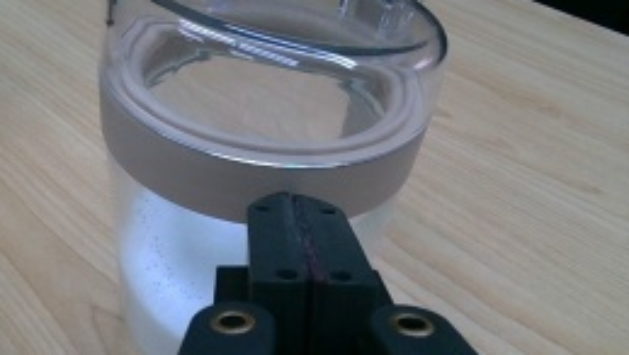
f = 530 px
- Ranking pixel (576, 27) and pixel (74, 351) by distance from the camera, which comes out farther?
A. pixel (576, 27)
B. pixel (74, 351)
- A.
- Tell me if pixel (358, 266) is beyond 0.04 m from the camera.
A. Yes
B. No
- A.
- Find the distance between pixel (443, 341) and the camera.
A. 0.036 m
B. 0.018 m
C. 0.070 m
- C.
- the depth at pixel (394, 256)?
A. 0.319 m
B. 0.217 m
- B.
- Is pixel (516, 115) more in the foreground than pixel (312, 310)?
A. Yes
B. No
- B.
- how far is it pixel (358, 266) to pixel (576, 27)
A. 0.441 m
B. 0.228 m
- A.
